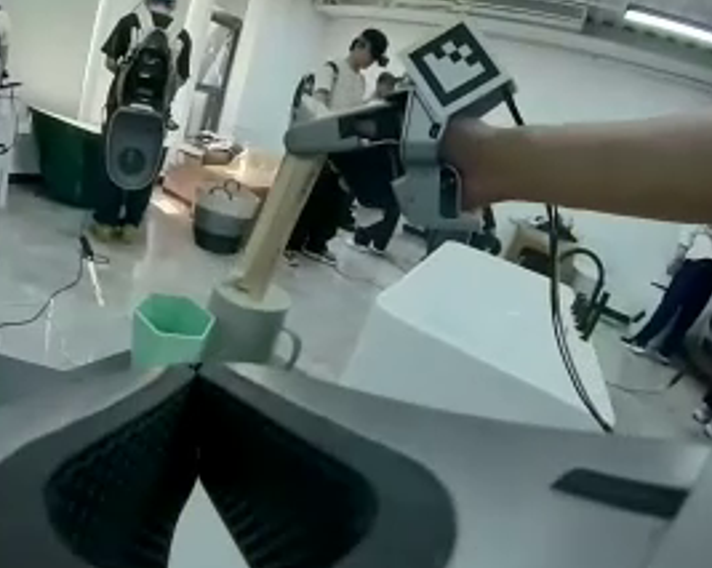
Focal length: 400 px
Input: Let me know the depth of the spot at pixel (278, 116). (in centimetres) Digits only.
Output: 475.1
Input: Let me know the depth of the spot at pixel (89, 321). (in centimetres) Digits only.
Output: 144.4
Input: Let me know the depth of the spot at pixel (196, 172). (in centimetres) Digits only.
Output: 299.4
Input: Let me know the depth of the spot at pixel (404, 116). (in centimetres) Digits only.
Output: 32.0
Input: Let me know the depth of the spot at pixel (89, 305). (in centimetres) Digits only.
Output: 153.6
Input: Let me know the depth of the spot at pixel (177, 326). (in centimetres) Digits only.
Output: 35.7
